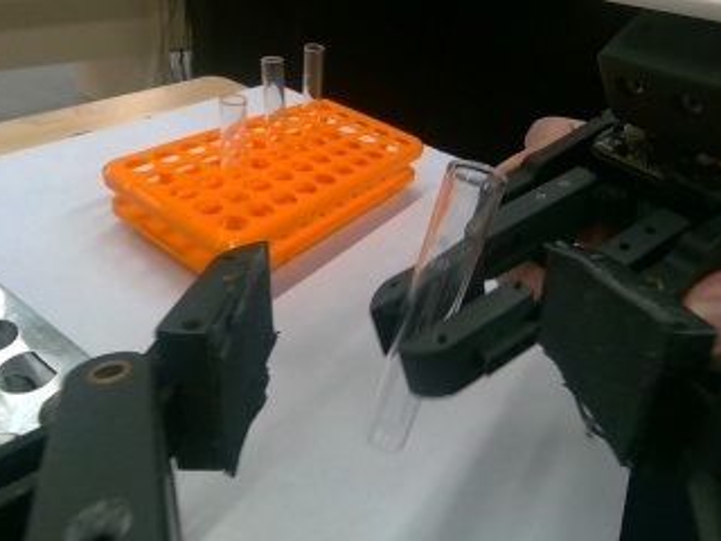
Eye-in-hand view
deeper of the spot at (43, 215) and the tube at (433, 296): the spot at (43, 215)
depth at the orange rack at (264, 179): 34.0 cm
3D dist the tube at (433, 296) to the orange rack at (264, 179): 23.9 cm
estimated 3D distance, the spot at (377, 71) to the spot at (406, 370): 120.9 cm
